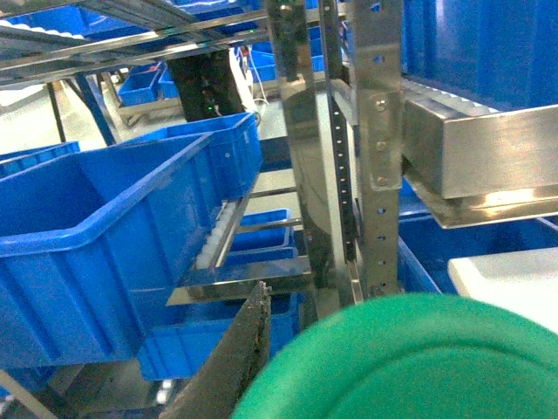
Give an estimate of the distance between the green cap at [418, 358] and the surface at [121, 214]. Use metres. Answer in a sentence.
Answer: The distance of the green cap at [418, 358] from the surface at [121, 214] is about 0.367 meters.
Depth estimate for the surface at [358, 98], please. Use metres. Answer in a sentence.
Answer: Measured from the camera, the surface at [358, 98] is 0.403 meters away.
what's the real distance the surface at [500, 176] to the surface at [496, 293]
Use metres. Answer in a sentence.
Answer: The 3D distance between the surface at [500, 176] and the surface at [496, 293] comes to 0.126 meters.
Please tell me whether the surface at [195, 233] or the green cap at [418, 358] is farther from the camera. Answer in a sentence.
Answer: In terms of distance to the camera, between the surface at [195, 233] and the green cap at [418, 358] the larger belongs to the surface at [195, 233].
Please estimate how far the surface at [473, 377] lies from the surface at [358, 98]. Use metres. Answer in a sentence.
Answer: The surface at [358, 98] lies at a distance from the surface at [473, 377] of about 0.387 meters.
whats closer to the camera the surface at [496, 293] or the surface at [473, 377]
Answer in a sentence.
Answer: Between the surface at [473, 377] and the surface at [496, 293], the nearer to the camera turns out to be the surface at [473, 377].
